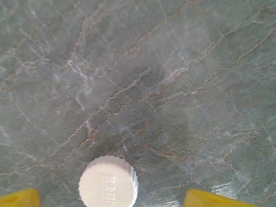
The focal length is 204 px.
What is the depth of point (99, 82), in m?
0.142
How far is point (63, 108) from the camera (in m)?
0.149
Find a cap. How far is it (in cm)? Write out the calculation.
Location: (108, 185)
Edge pixels: (78, 182), (137, 189)
Size in pixels = sqrt((137 - 78)**2 + (189 - 182)**2) = 59 px
Physical size ~ 4.1 cm
Distance from the camera = focal length * physical size / size in pixels = 204 * 4.1 / 59 = 14.2 cm
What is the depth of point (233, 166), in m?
0.139
